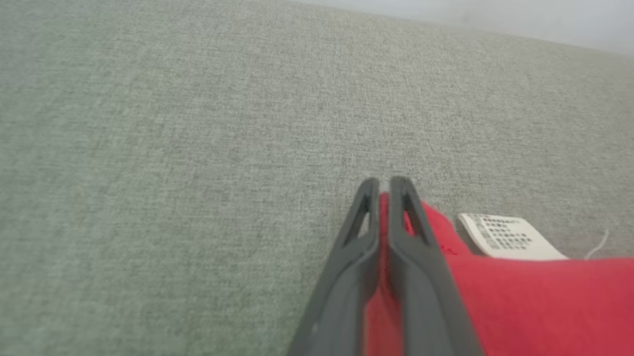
In camera coordinates, pixel (x=21, y=74) has a depth of 17 cm.
From where the picture was taken, pixel (x=437, y=202) is about 14 cm away.
The camera is separated from pixel (x=603, y=34) by 41 cm.
Of pixel (x=83, y=36) and pixel (x=549, y=206), the camera is farther from pixel (x=83, y=36).
The actual distance between pixel (x=83, y=36) and pixel (x=549, y=206) is close to 23 cm.
From the lens, pixel (x=247, y=120) is about 16 cm away.
The vector from pixel (x=243, y=121) to pixel (x=437, y=202) has a length of 9 cm.
